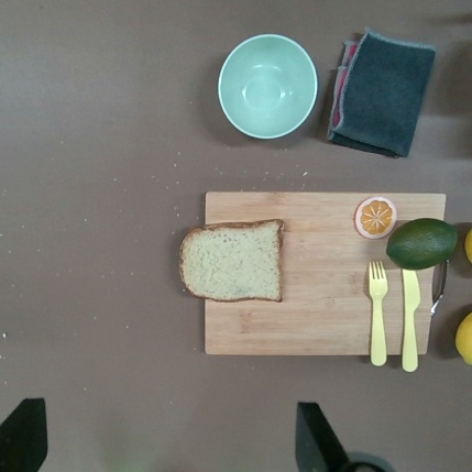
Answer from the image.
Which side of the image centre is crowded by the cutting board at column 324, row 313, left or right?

Right

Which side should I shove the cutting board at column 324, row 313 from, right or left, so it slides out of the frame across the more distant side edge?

Right

